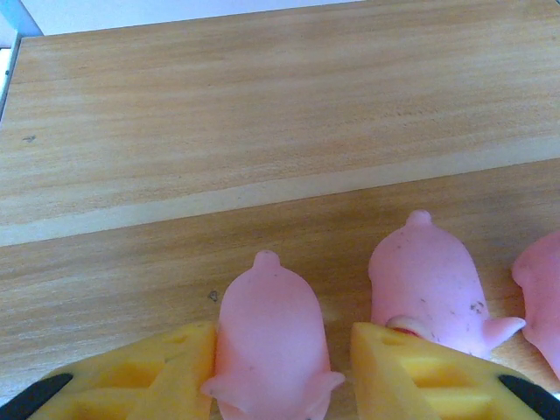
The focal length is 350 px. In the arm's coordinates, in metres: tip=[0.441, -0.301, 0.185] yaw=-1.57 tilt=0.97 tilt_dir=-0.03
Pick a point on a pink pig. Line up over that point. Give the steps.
Pink pig: pixel (269, 337)
Going straight down, the gripper lands at: (283, 338)
Gap right in the image ≈ -0.004 m
Gap up in the image ≈ -0.002 m
Image right, in the arm's axes = (cos(yaw), sin(yaw)) = (cos(-1.57), sin(-1.57)) = (0.001, -1.000)
Image up, in the arm's axes = (-sin(yaw), cos(yaw)) = (1.000, 0.001)
Move = gap right · image right + gap up · image up = -0.004 · (0.001, -1.000) + (-0.002) · (1.000, 0.001) = (-0.002, 0.004) m
Goal = tip + move = (0.441, -0.301) + (-0.002, 0.004) = (0.439, -0.297) m
Distance to move = √((-0.002)² + 0.004²) = 0.004 m
Lined up to begin with (within 0.02 m)? 0.004 < 0.02, so yes
